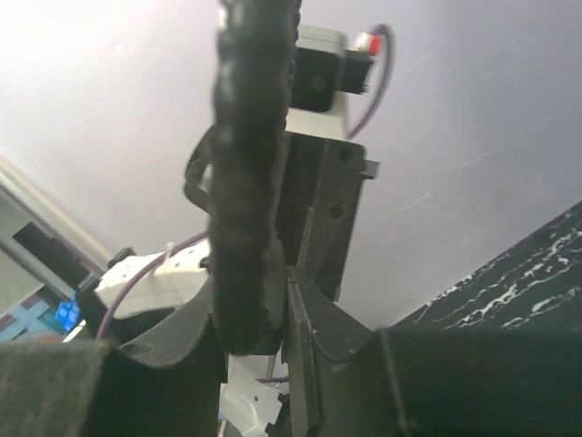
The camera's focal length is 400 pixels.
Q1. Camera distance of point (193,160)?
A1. Approximately 12.3 inches.

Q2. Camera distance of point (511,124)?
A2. Approximately 25.6 inches.

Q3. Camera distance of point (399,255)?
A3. Approximately 30.2 inches.

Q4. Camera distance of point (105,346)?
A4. Approximately 1.4 inches.

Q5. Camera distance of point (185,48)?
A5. Approximately 26.0 inches.

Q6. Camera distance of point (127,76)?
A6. Approximately 27.3 inches.

